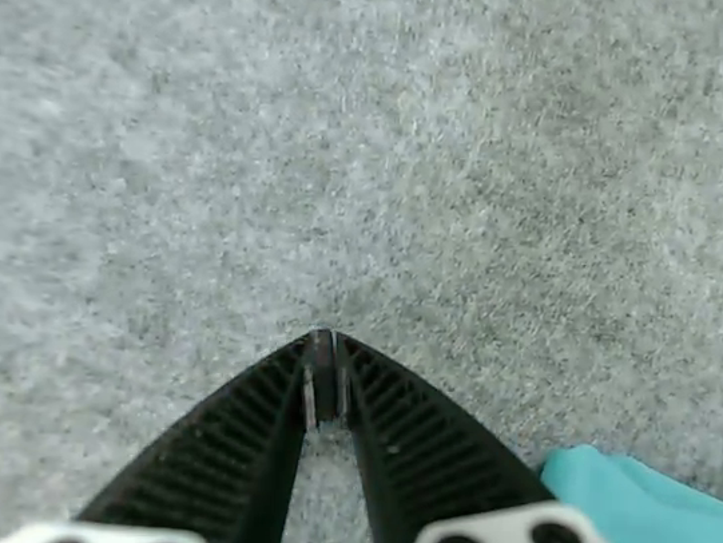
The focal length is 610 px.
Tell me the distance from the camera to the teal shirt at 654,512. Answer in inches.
5.2 inches
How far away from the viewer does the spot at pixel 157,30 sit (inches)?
5.2 inches
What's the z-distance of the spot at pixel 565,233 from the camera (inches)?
5.6 inches
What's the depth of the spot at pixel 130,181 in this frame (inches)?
5.2 inches
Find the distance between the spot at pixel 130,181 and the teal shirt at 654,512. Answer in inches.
5.3 inches
